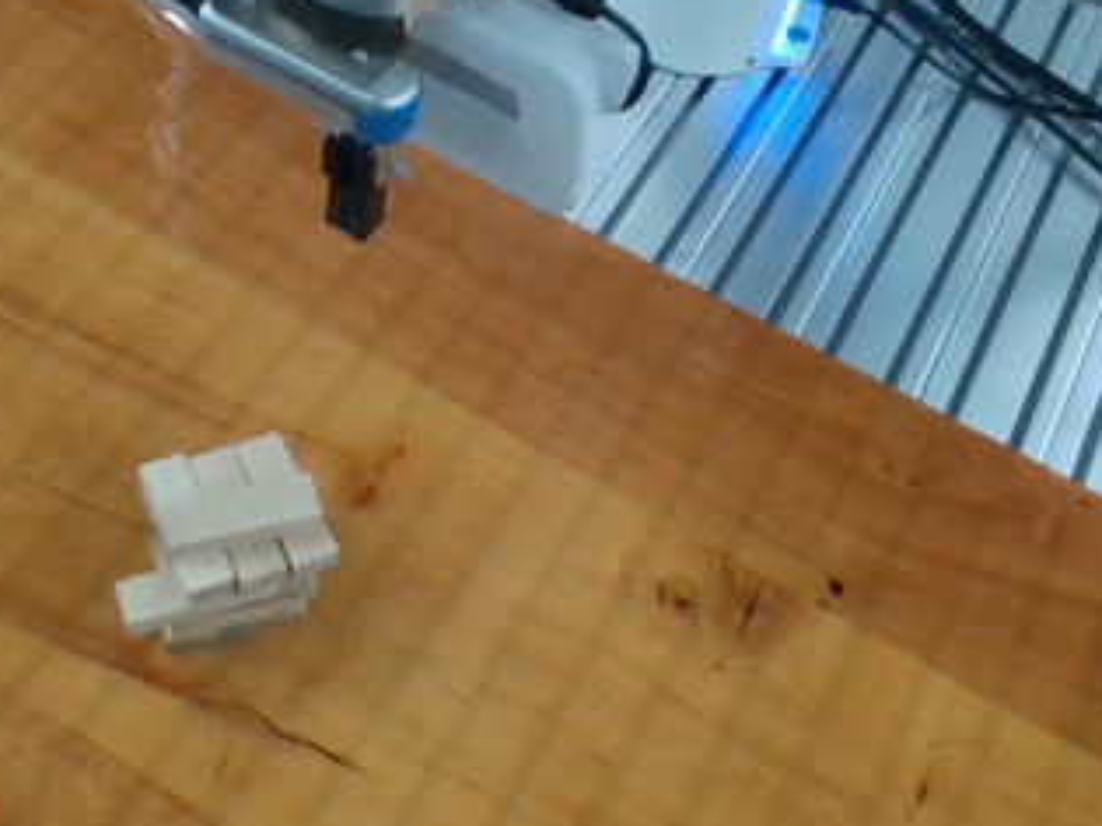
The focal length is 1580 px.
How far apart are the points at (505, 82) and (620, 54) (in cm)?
4.1
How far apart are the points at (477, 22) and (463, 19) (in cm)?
0.5
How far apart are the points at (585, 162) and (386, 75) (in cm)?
8.1
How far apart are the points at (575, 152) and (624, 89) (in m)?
0.029
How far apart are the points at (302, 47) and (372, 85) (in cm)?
3.1
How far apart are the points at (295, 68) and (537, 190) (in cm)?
10.6
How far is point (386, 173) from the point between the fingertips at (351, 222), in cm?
4.8
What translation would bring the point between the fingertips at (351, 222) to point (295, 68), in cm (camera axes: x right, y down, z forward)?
-1.6, -5.6, -8.4
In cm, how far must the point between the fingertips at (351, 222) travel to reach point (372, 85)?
11.3
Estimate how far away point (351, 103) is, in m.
0.597
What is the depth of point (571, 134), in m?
0.543
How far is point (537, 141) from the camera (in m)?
0.555
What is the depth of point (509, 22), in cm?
54.1
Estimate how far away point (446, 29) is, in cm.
54.2
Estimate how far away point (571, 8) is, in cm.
52.5
